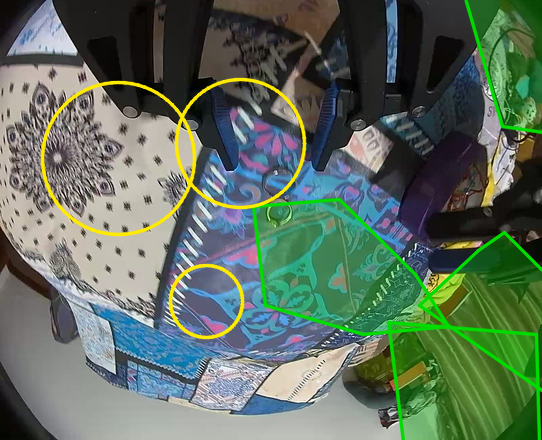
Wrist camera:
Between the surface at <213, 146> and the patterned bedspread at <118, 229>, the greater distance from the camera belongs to the patterned bedspread at <118, 229>.
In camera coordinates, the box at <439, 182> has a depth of 117 mm.
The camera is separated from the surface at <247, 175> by 131 mm.
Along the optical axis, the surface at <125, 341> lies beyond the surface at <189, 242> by 167 mm.
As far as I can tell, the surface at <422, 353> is 1079 mm from the camera.
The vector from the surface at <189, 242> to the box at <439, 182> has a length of 189 mm.
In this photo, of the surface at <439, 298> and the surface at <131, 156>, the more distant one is the surface at <439, 298>.
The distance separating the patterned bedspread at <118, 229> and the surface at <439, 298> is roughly 646 mm.
